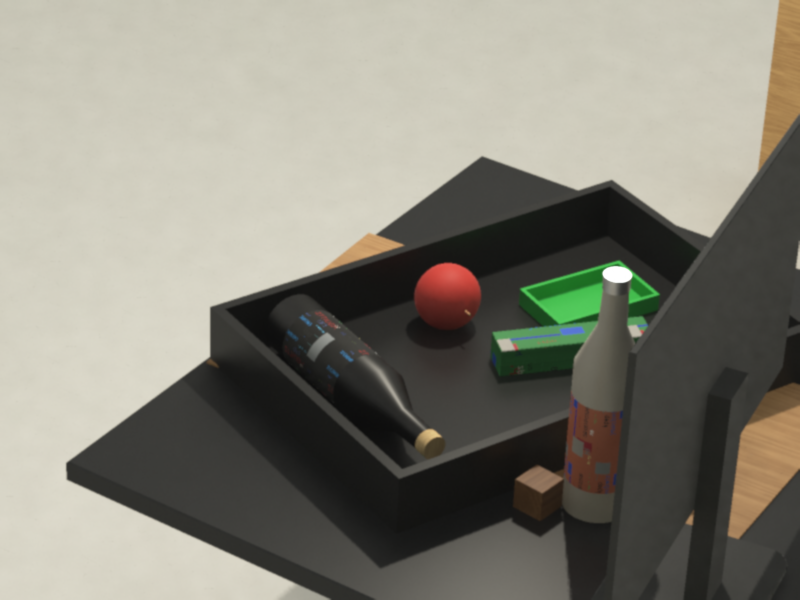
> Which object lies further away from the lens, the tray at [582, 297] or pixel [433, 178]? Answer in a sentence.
Pixel [433, 178] is more distant.
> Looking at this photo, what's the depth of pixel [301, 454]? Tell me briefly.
Depth: 3.21 metres.
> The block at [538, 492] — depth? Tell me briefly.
3.10 metres, roughly.
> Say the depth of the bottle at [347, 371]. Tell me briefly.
Close to 3.23 metres.
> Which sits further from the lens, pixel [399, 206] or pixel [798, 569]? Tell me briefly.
Probably pixel [399, 206].
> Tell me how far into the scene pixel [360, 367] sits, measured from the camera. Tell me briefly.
Roughly 3.22 metres.
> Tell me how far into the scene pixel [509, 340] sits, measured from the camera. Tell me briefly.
Approximately 3.35 metres.
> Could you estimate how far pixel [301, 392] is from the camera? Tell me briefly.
Depth: 3.18 metres.
